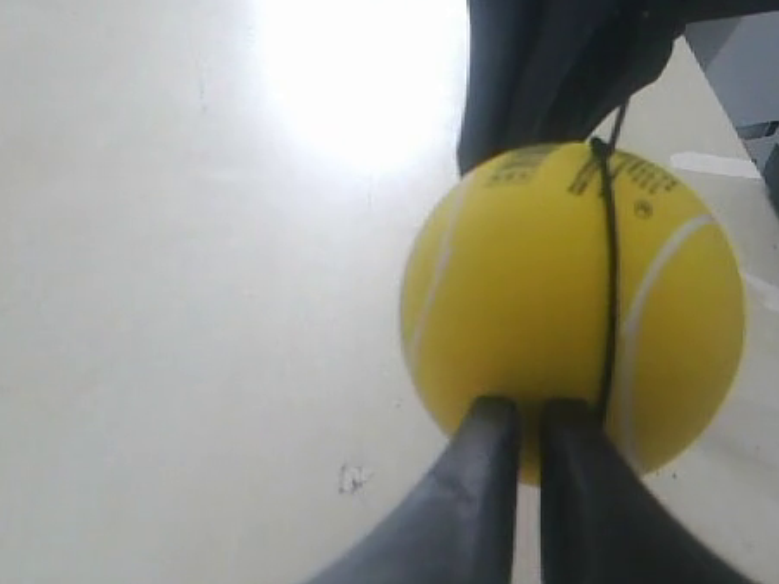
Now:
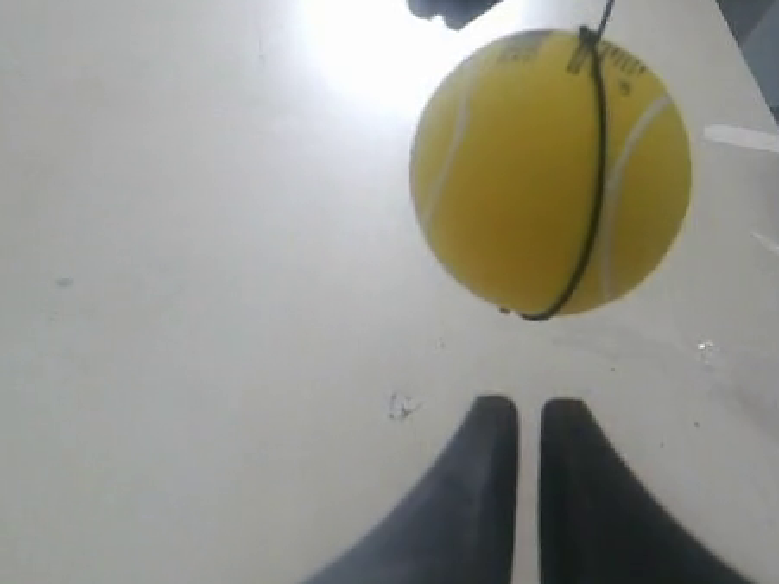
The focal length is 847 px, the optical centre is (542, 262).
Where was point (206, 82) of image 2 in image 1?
[144, 134]
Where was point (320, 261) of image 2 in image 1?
[266, 321]
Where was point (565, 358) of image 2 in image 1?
hidden
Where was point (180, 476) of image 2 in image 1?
[108, 571]
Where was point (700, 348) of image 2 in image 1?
hidden
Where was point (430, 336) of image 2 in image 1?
[387, 395]
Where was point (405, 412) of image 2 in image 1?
[355, 484]
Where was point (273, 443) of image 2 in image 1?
[213, 527]
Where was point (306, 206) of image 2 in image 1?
[251, 261]
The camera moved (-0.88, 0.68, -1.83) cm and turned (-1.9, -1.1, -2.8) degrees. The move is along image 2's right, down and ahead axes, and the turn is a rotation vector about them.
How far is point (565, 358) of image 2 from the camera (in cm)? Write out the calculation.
Same point in image 1: hidden, so can't triangulate
Estimated depth ≈ 33.4 cm
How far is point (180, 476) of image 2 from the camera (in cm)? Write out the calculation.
Same point in image 1: (108, 571)
Lens distortion: small
Corrected for the turn = (108, 571) rotated by (1.9, 1.1, 2.8) degrees = (119, 516)
Disparity in x = 119 - 180 = -61 px
Pixels from centre = 119 - 542 = -423 px
Depth = (focal length · move right - pixels from centre · move ahead) / disparity = (847 · (-0.88) - (-423) · (-1.83)) / (-61) = (-745.36 - 774.09) / (-61) = -1519.45 / (-61) = 24.9 cm
